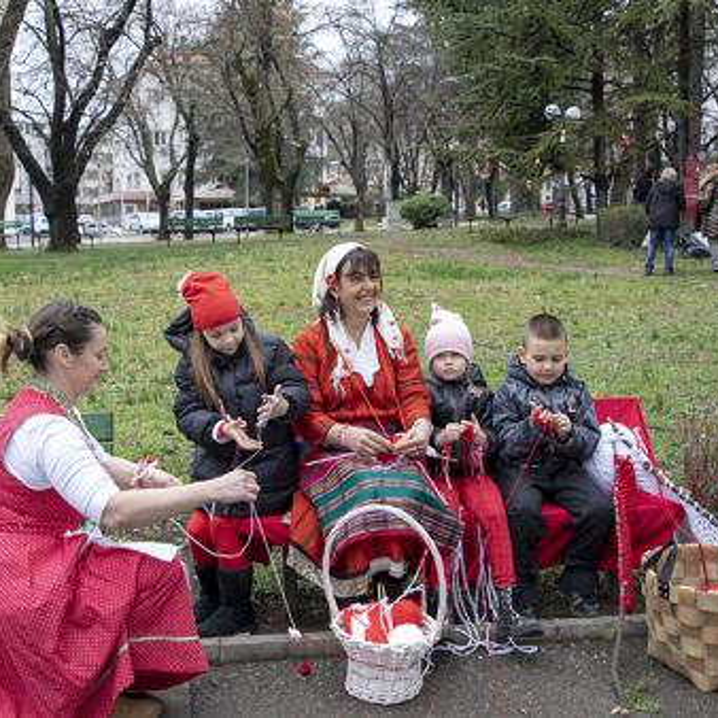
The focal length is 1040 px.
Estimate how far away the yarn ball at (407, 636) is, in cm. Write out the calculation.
Opposite edges: (387, 637), (427, 637)
Real span ≈ 14.1 cm
Span in the image = 427 − 387 = 40 px
Depth = focal length × real span ÷ span in the image = 1040 × 14.1 ÷ 40 = 366.6 cm
